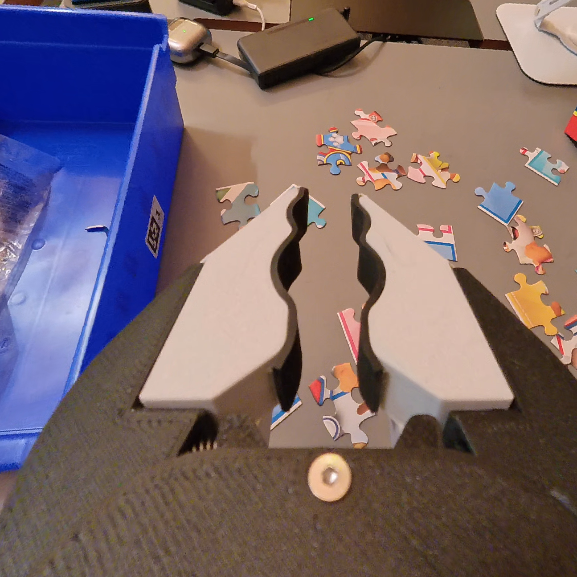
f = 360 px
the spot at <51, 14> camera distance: 26 centimetres
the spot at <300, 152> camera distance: 34 centimetres
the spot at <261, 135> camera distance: 35 centimetres
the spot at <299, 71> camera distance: 36 centimetres
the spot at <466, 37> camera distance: 40 centimetres
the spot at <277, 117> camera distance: 35 centimetres
